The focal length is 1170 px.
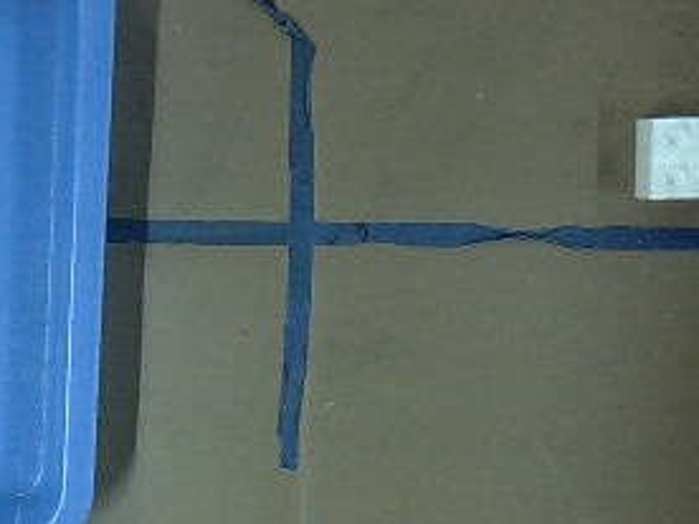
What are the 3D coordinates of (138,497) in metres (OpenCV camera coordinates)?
(-0.091, 0.102, 0.497)

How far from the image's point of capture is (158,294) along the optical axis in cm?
48.7

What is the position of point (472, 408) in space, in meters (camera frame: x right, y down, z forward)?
(0.052, 0.063, 0.506)

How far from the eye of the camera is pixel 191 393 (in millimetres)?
494

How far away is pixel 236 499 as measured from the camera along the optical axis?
1.644ft

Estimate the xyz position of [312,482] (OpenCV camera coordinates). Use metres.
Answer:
(-0.016, 0.095, 0.503)

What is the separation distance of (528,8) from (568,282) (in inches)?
4.45

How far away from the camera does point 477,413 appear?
50.7 cm

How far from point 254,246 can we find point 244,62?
7.5cm

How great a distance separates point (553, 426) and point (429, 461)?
5.5 centimetres

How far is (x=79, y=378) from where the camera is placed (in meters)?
0.457

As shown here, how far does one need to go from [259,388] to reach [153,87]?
5.25 inches

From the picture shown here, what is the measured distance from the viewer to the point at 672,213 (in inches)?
19.82

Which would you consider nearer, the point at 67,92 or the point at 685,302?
the point at 67,92

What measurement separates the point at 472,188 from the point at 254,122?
9.4 centimetres

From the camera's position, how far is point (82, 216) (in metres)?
0.449

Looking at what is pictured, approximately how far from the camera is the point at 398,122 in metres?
0.488

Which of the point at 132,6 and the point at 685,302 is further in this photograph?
the point at 685,302

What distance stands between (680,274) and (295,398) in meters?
0.169

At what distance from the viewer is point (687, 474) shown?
51.9cm
